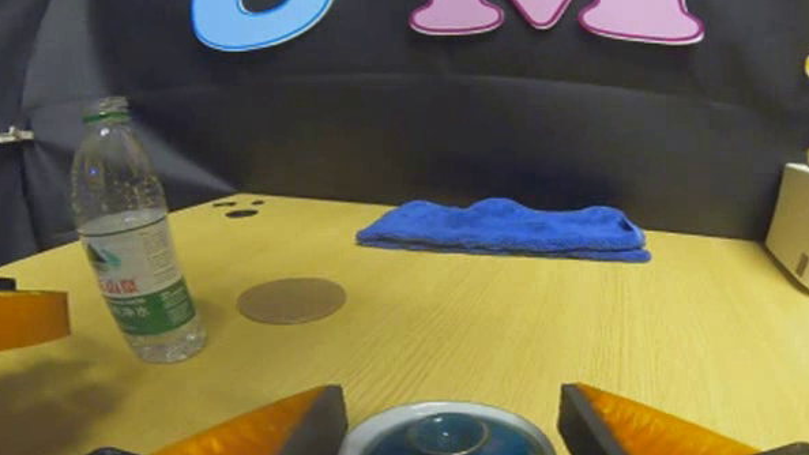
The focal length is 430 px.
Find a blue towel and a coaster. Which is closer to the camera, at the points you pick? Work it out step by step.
Blue towel: at (503, 229), depth ≈ 57.8 cm
Coaster: at (293, 300), depth ≈ 39.3 cm
Depths: 39.3 < 57.8
Closer: coaster
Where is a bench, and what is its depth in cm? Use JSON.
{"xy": [693, 352], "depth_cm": 30.3}
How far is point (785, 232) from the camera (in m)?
0.476
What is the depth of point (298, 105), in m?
0.681
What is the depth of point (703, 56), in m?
0.461
